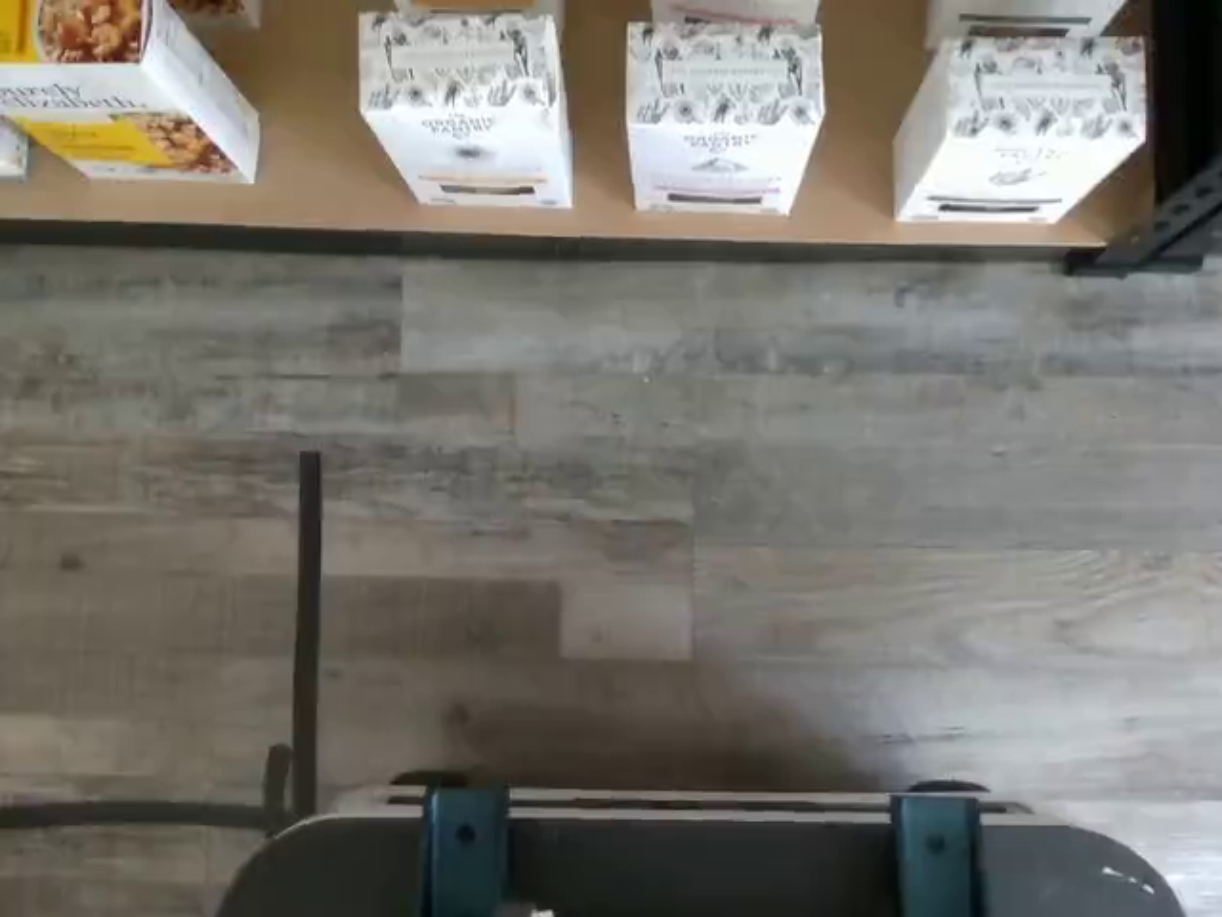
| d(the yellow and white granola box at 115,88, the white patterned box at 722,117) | 38.9 centimeters |
